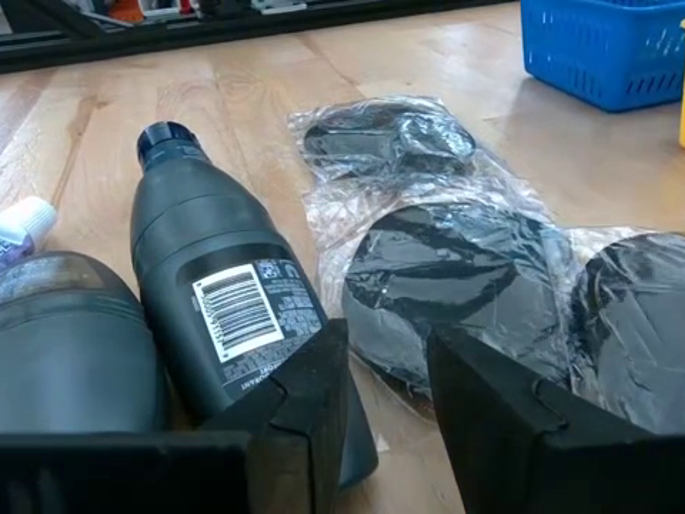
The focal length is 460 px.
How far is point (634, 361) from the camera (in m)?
0.119
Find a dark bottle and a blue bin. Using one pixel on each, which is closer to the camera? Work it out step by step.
Dark bottle: pixel (234, 313), depth ~ 11.8 cm
Blue bin: pixel (602, 44), depth ~ 25.3 cm
Compare the depths: 11.8 < 25.3
Closer: dark bottle
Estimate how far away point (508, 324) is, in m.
0.128
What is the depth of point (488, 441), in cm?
7.2
